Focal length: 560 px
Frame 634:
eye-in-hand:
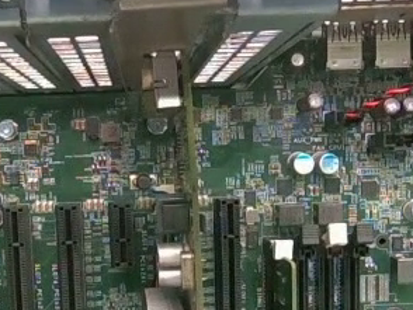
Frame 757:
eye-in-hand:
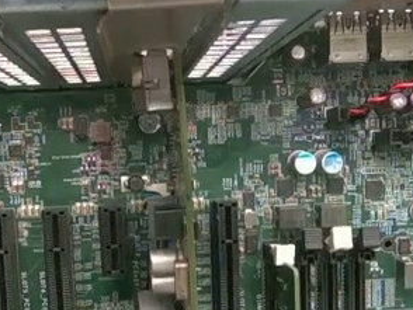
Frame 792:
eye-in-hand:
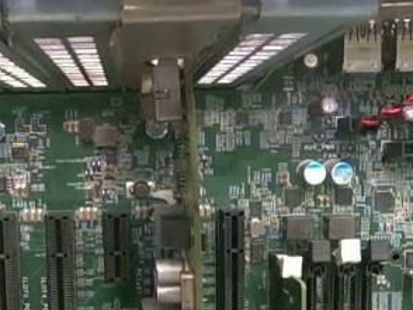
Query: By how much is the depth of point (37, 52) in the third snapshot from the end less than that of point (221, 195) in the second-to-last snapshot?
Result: 2.9 inches.
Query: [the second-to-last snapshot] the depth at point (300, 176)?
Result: 8.3 inches.
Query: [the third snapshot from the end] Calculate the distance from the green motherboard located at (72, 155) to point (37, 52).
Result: 3.3 inches.
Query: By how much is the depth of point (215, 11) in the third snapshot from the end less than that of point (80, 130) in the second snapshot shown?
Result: 3.5 inches.
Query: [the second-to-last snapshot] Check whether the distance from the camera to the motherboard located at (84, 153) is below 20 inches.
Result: Yep.
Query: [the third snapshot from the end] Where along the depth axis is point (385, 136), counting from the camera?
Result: 8.9 inches.
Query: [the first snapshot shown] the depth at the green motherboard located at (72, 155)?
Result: 8.4 inches.
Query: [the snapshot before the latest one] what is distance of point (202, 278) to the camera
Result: 8.1 inches.
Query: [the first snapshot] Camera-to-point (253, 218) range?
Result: 8.7 inches.
